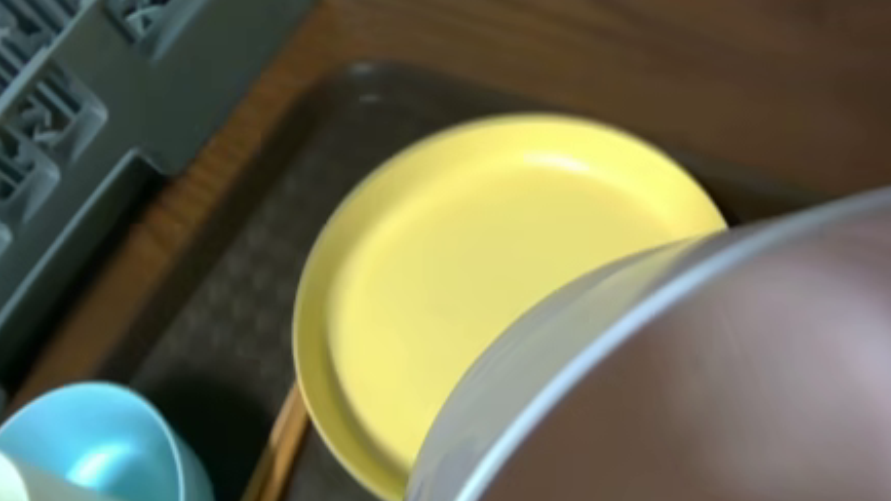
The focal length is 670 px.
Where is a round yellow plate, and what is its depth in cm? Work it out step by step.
Pixel: (518, 200)
Endpoints: (308, 406), (624, 134)
Apparent span = √((624 − 308)² + (406 − 134)²) = 417 px
True span ≈ 17.9 cm
Depth = focal length × true span ÷ apparent span = 670 × 17.9 ÷ 417 = 28.8 cm
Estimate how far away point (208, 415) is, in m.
0.319
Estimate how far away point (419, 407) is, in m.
0.283
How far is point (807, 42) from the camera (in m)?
0.302
